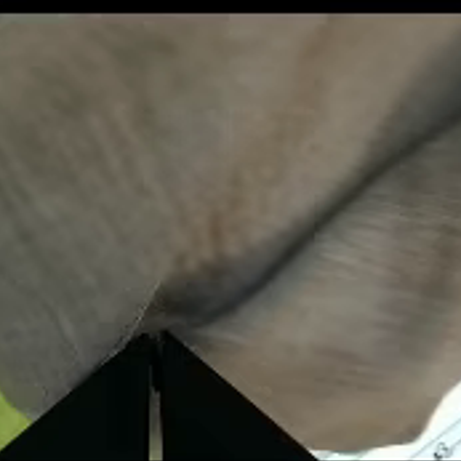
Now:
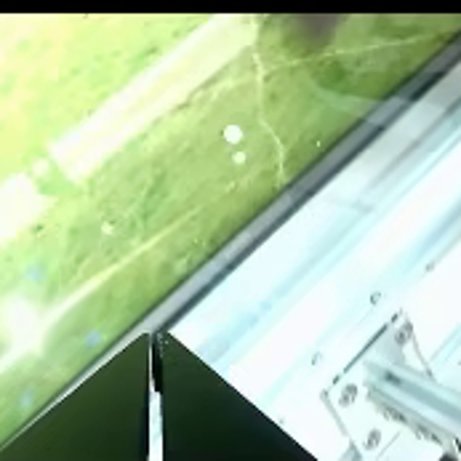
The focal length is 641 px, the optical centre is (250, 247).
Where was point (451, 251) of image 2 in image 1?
out of view
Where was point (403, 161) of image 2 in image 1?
out of view
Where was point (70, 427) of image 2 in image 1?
on the gripper
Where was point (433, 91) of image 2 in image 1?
out of view
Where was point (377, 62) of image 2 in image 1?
out of view
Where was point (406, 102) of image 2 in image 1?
out of view
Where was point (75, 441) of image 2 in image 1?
on the gripper
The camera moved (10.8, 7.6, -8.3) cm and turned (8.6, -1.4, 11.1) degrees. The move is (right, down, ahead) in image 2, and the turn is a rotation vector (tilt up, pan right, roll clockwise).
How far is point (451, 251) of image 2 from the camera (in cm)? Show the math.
Match in image 1: out of view, so can't triangulate
Depth ≈ 49.5 cm
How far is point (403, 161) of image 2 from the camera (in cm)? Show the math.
Match in image 1: out of view, so can't triangulate
Depth ≈ 45.0 cm
